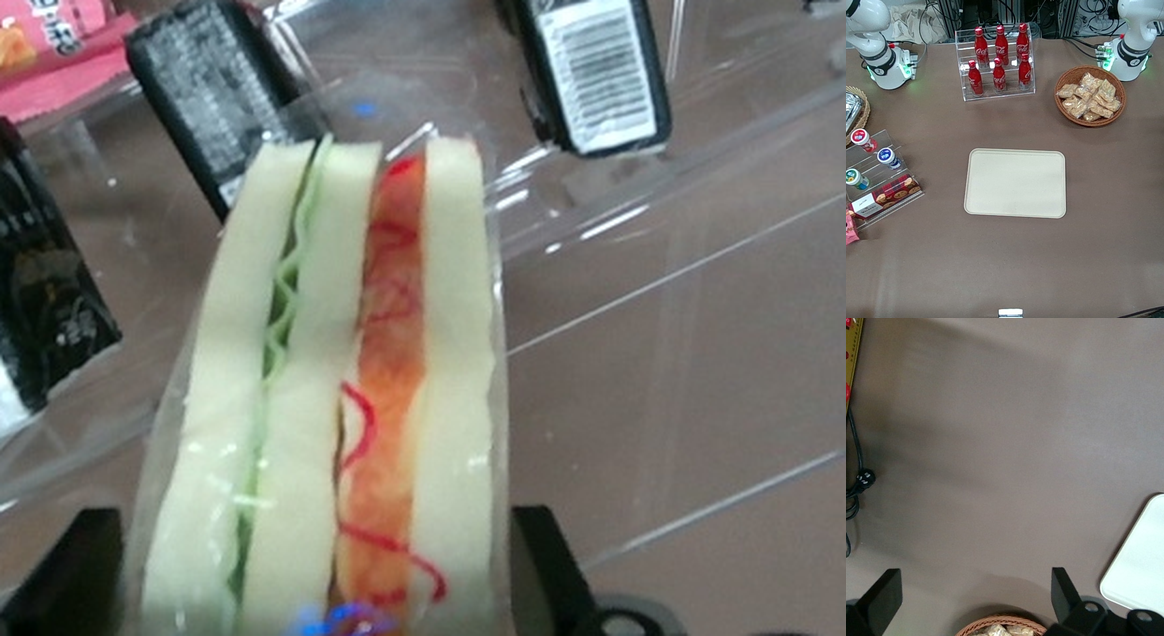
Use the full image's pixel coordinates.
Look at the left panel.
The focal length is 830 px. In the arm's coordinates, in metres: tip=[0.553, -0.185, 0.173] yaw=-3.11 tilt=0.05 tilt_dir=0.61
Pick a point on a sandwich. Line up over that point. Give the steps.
Sandwich: at (331, 417)
Spot straight below the gripper: (322, 527)
Error right in the picture ≈ 0.005 m
Error up in the picture ≈ 0.028 m
Picture right, in the arm's axes = (cos(yaw), sin(yaw)) = (cos(-3.11), sin(-3.11)) = (-1.000, -0.032)
Picture up, in the arm's axes = (-sin(yaw), cos(yaw)) = (0.032, -1.000)
Move = error right × picture right + error up × picture up = 0.005 × (-1.000, -0.032) + 0.028 × (0.032, -1.000) = (-0.004, -0.028) m
New position = tip + move = (0.553, -0.185) + (-0.004, -0.028) = (0.549, -0.213) m
Distance to move = √((-0.004)² + (-0.028)²) = 0.028 m
Lined up already (within 0.02 m)? 0.028 ≥ 0.02, so no
